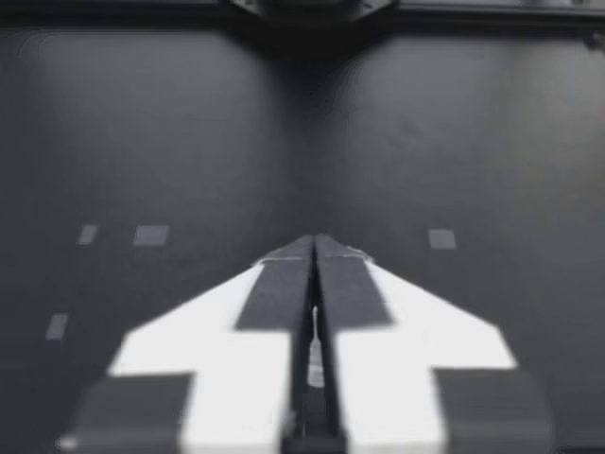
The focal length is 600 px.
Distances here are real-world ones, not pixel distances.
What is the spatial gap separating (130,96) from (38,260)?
0.196 m

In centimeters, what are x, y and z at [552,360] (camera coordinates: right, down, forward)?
(14.3, 8.5, 37.2)

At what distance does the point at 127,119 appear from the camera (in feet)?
1.734

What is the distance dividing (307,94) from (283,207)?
0.492 feet

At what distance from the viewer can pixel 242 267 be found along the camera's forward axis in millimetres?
419

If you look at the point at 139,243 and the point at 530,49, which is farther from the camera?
the point at 530,49

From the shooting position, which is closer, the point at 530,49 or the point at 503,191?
the point at 503,191

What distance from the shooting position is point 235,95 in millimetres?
558

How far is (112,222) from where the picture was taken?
44.4 centimetres

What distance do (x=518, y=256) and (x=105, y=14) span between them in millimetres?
505

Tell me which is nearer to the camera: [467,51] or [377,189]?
[377,189]

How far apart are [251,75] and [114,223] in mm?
215

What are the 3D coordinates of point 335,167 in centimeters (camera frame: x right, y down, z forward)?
(1.1, -4.5, 49.1)

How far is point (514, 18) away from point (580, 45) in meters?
0.077

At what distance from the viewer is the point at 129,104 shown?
545 millimetres

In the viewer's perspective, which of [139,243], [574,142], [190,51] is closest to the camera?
[139,243]

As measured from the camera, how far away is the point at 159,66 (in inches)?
23.17

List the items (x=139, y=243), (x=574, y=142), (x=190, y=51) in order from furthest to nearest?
(x=190, y=51)
(x=574, y=142)
(x=139, y=243)

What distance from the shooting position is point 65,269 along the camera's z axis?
0.414m

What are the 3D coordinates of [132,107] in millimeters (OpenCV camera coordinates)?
(-169, -105, 541)

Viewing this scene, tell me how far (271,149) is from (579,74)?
1.048ft

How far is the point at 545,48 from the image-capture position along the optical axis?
626 millimetres

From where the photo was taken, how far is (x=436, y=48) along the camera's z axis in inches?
24.46
